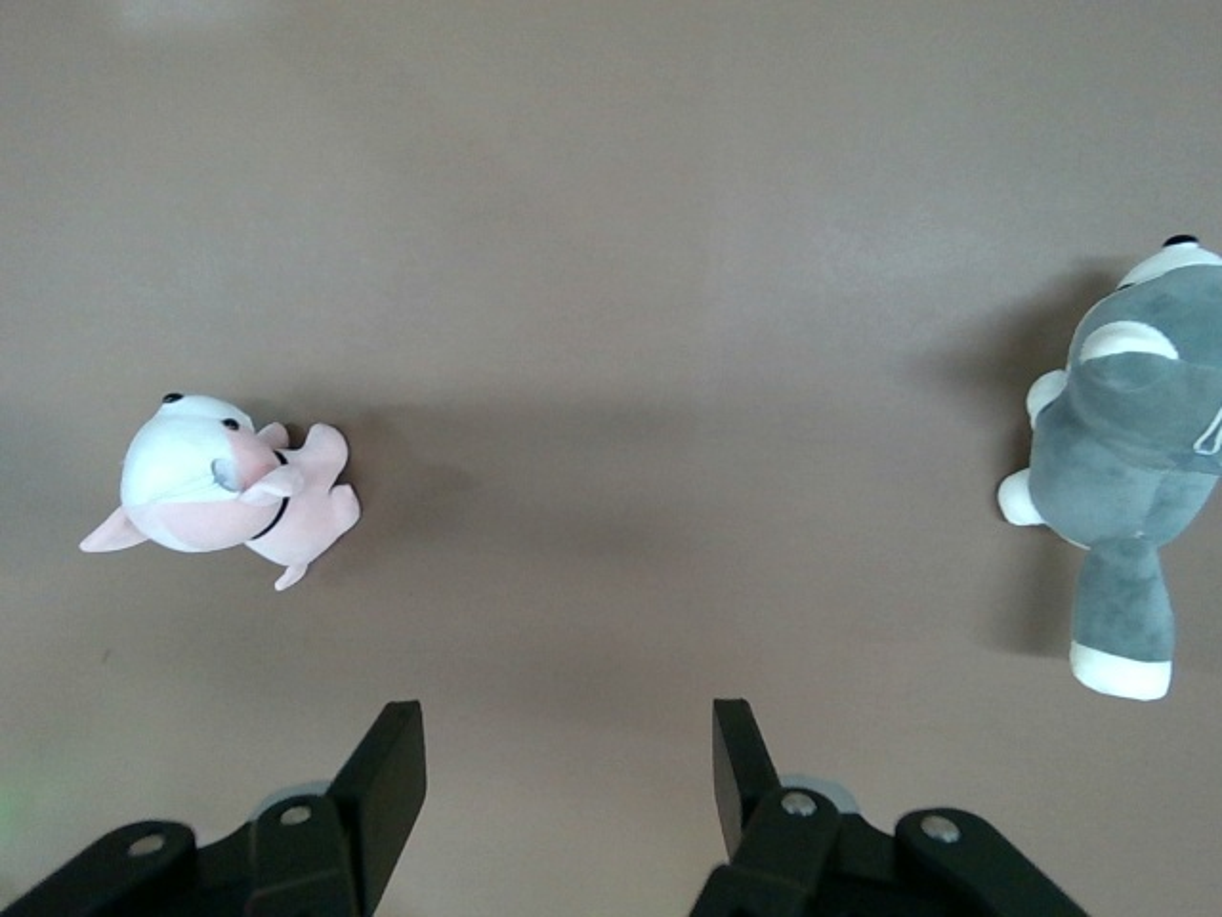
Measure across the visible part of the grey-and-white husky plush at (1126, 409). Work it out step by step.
True size ~ 25.6 cm
Edges: (1069, 648), (1168, 240)
Size in pixels = sqrt((1168 - 1069)**2 + (648 - 240)**2) = 420 px
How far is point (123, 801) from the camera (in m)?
0.778
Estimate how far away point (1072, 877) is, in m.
0.581
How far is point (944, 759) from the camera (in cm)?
58.6
